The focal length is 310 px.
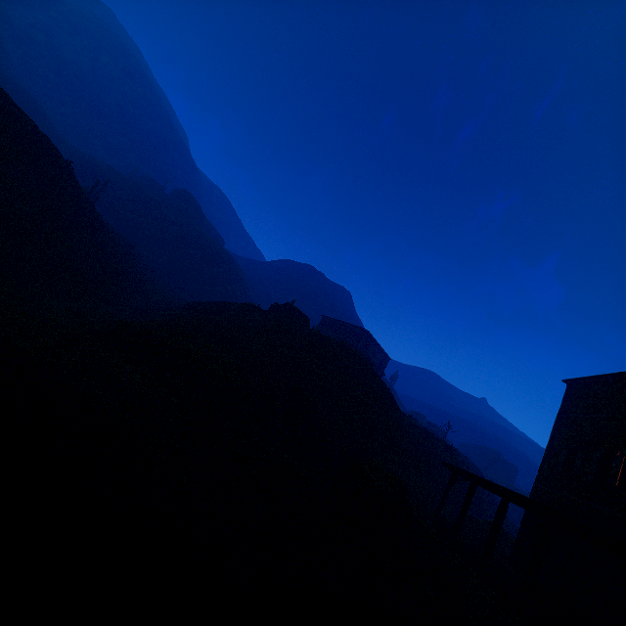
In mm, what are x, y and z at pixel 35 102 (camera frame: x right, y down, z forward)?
(-47148, -35840, 53219)

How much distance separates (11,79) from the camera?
50.6 metres

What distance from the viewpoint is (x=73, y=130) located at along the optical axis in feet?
214

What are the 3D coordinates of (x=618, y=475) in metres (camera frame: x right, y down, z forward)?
(12.19, 6.50, 12.48)

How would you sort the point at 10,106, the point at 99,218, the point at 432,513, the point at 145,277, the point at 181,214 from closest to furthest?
1. the point at 432,513
2. the point at 10,106
3. the point at 99,218
4. the point at 145,277
5. the point at 181,214

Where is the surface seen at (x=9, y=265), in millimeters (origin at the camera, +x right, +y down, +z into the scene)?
(-17314, -2704, 17844)

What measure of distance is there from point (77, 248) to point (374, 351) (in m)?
35.7

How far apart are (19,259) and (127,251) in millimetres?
19059

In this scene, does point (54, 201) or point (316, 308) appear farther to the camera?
point (316, 308)

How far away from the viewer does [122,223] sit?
160 feet

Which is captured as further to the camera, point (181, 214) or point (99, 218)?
point (181, 214)

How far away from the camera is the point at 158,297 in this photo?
120 ft

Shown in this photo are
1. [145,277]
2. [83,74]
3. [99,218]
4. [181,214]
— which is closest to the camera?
[99,218]

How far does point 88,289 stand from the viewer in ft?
74.8

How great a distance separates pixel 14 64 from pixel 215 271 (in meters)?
57.2

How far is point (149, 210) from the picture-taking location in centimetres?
5319

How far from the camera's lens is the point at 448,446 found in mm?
31906

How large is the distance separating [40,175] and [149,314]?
40.5 feet

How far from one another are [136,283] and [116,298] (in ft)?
20.7

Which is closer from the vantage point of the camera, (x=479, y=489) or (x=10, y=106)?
(x=10, y=106)

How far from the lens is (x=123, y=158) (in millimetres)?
72562

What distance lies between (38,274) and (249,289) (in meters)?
47.2

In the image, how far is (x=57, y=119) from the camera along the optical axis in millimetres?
63219
